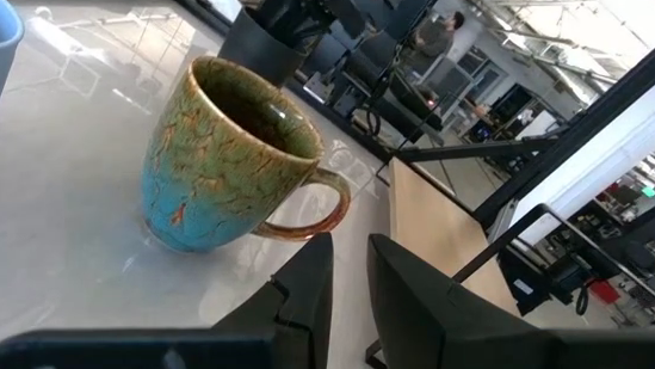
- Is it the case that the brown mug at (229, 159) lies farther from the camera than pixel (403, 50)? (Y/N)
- N
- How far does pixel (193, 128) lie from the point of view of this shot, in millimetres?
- 215 millimeters
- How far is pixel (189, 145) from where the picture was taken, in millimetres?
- 218 millimeters
